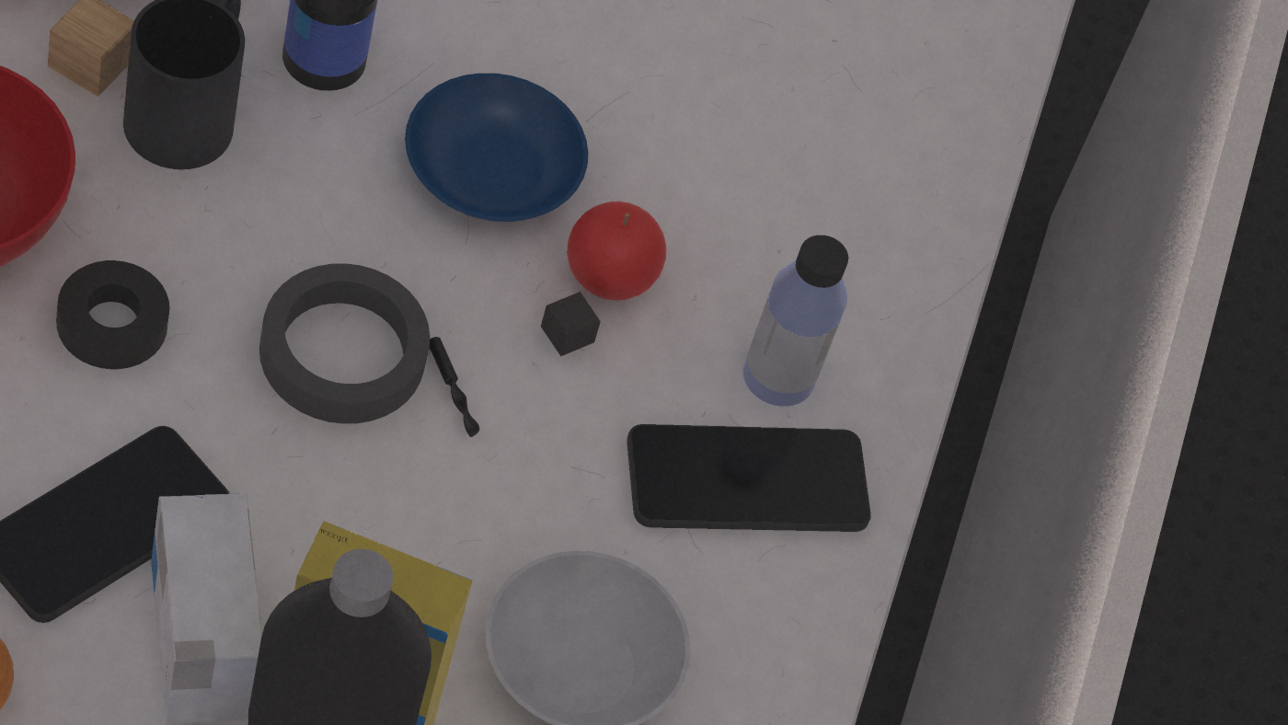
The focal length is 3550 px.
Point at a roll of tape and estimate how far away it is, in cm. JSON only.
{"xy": [108, 339], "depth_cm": 215.6}
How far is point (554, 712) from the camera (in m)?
2.08
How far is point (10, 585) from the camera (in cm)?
206.4
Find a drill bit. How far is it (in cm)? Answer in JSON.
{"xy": [452, 382], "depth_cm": 219.6}
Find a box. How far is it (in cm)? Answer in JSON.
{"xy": [205, 606], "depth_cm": 200.1}
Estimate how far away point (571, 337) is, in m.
2.22
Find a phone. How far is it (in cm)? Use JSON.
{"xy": [747, 477], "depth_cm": 219.5}
